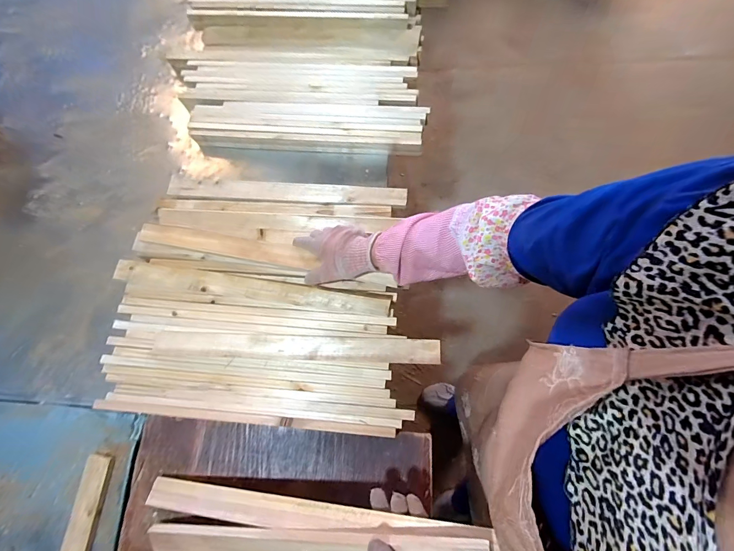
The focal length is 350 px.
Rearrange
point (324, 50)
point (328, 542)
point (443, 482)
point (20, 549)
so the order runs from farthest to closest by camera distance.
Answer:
point (443, 482), point (324, 50), point (20, 549), point (328, 542)

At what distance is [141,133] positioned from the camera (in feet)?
2.572

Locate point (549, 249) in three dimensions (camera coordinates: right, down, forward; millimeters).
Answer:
(161, -23, 309)

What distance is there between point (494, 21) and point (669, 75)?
811 millimetres

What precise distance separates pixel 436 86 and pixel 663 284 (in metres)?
1.738

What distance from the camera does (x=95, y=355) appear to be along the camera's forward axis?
0.629 metres

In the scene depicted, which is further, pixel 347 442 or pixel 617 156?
pixel 617 156

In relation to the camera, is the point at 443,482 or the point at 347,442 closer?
the point at 347,442

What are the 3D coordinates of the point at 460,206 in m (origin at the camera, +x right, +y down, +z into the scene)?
(0.124, -0.091, 0.465)

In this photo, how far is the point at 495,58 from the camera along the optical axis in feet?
5.528

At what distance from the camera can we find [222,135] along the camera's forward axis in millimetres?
736

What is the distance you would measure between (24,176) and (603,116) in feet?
6.943

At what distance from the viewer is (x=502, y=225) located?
39.6 centimetres

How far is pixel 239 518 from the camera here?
1.638 ft

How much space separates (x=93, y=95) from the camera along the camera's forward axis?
2.640 ft

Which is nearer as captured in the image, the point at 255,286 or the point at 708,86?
the point at 255,286

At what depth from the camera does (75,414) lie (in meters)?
0.601

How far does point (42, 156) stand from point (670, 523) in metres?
1.101

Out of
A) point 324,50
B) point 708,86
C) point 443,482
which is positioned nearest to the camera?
point 324,50

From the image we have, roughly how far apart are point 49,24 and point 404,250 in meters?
1.083

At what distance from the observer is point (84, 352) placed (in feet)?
2.086

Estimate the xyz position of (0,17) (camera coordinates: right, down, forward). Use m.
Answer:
(-0.907, -0.638, 0.866)

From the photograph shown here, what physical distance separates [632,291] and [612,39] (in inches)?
78.66
